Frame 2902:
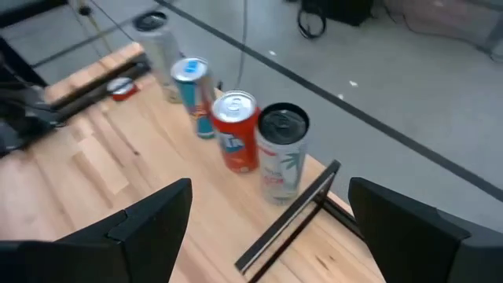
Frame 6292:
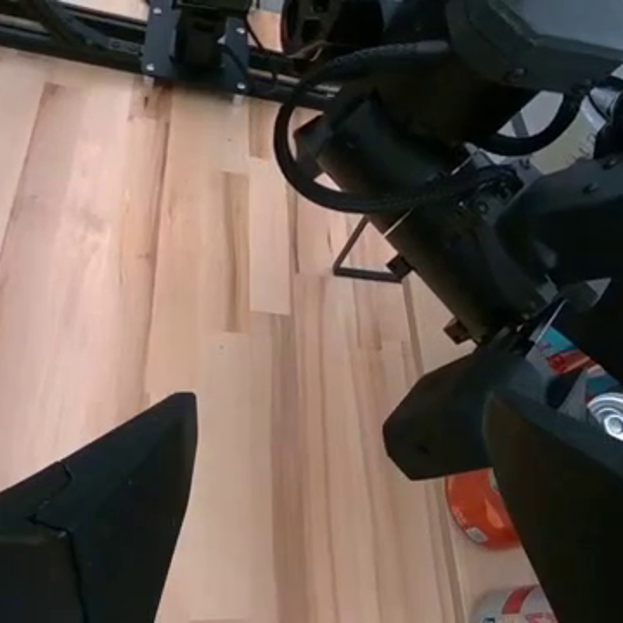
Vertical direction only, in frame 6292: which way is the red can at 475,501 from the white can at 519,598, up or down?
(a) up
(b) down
a
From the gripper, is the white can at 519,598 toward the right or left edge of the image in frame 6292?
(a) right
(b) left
a
